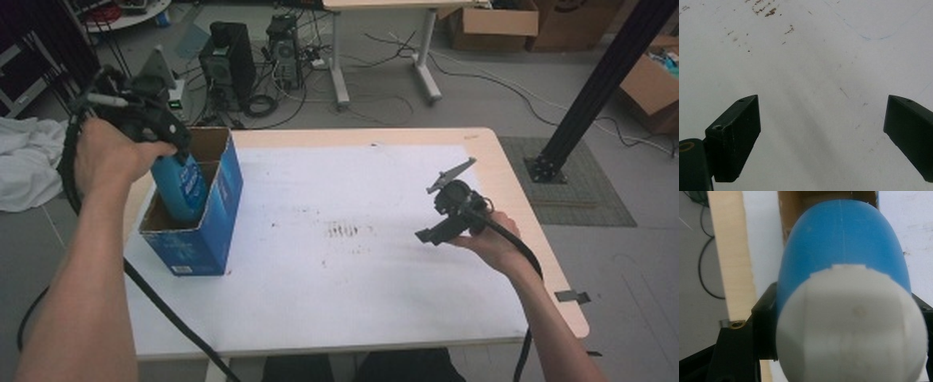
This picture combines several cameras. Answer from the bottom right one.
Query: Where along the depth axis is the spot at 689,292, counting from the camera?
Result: 1.22 metres
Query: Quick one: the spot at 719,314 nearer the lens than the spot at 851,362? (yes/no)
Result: no
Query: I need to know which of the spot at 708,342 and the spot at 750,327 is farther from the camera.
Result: the spot at 708,342
